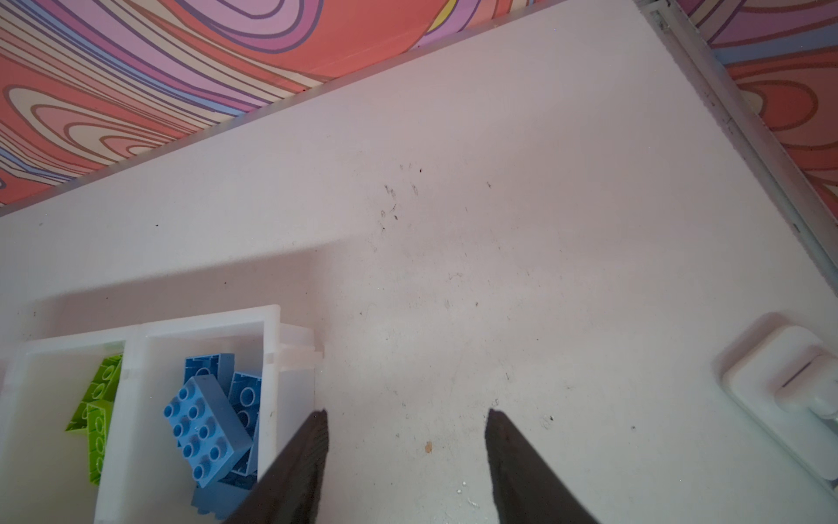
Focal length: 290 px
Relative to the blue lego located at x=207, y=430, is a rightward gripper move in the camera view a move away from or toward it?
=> Away from.
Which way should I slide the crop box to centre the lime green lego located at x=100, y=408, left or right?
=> Left.
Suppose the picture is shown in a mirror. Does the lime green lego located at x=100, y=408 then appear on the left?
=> No.
